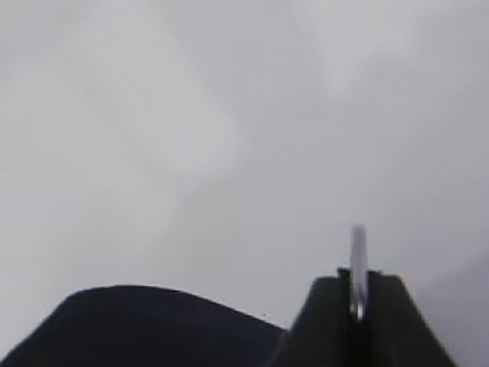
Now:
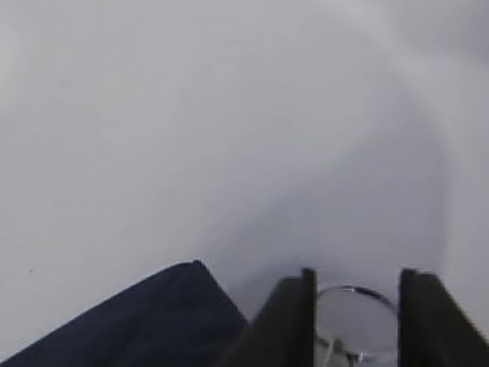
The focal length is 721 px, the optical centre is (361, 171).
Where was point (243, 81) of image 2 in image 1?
[448, 176]
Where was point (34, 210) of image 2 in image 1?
[251, 270]
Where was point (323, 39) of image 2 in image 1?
out of view
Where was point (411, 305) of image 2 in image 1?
on the gripper
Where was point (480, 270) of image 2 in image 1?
out of view
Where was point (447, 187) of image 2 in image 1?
out of view
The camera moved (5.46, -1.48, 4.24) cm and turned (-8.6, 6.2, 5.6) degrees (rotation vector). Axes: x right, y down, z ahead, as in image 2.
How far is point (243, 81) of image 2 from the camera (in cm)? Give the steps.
In image 1: (448, 176)
Lens distortion: small
Without the rotation = (448, 176) rotated by (8.6, -6.2, -5.6) degrees = (365, 63)
Shift in x = 365 - 243 = 122 px
Pixels from centre = 365 - 361 = 4 px
Depth = (focal length * move right - pixels from centre * move ahead) / shift = (721 * 5.46 - 4 * 4.24) / 122 = (3936.66 - 16.96) / 122 = 3919.7 / 122 = 32.1 cm
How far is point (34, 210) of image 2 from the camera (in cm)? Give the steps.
In image 1: (251, 270)
Lens distortion: small
Without the rotation = (251, 270) rotated by (8.6, -6.2, -5.6) degrees = (176, 176)
Shift in x = 176 - 34 = 142 px
Pixels from centre = 176 - 361 = -185 px
Depth = (focal length * move right - pixels from centre * move ahead) / shift = (721 * 5.46 - (-185) * 4.24) / 142 = (3936.66 - (-784.4)) / 142 = 4721.06 / 142 = 33.2 cm
